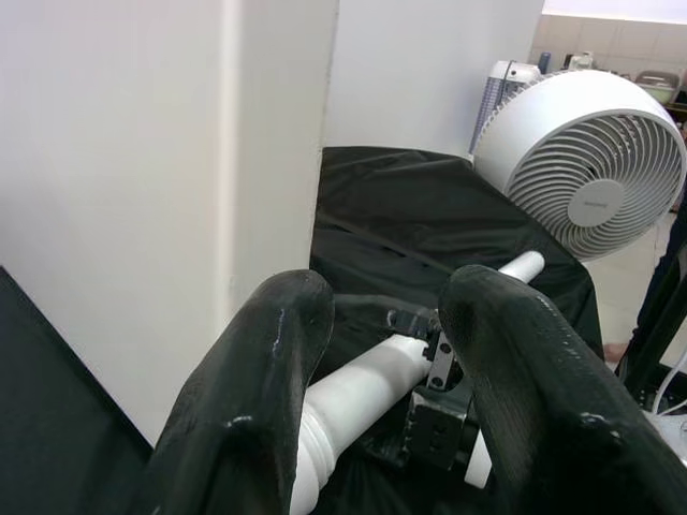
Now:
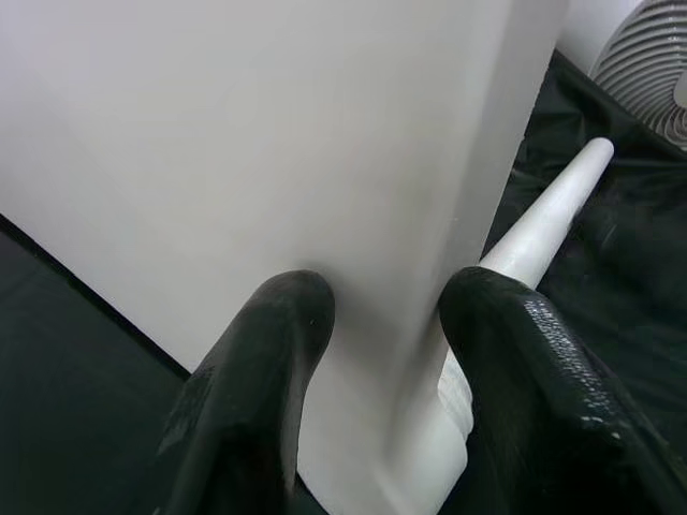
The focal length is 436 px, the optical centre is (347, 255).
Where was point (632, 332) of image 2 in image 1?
hidden
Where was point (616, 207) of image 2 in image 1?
hidden
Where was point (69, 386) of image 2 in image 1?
[13, 376]
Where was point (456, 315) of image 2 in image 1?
on the gripper
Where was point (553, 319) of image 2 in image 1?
on the gripper
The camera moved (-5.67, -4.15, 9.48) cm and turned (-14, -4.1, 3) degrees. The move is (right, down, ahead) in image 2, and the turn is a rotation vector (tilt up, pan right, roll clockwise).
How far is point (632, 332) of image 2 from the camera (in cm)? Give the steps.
In image 1: hidden, so can't triangulate
Depth by eye ≈ 23.9 cm
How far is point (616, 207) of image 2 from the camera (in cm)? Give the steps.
In image 1: hidden, so can't triangulate
Depth by eye ≈ 33.9 cm
